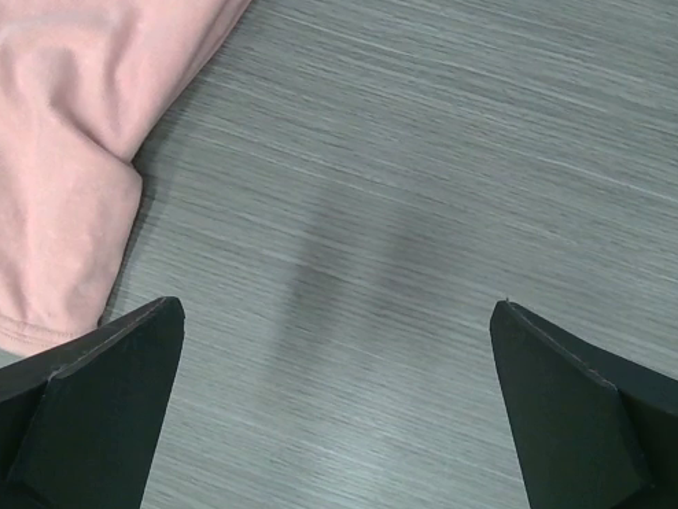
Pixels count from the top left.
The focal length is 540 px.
The surface at [673, 51] and the surface at [622, 421] are 25.4 cm apart.
From where the picture was taken, the surface at [235, 399] is about 27.2 cm away.
Between the surface at [622, 421] and the surface at [449, 54], the one lying at greater depth is the surface at [449, 54].
Judging by eye, the surface at [634, 76] is 26.4 cm from the camera.
The distance between the camera and the surface at [673, 51] comes out to 26.3 cm.
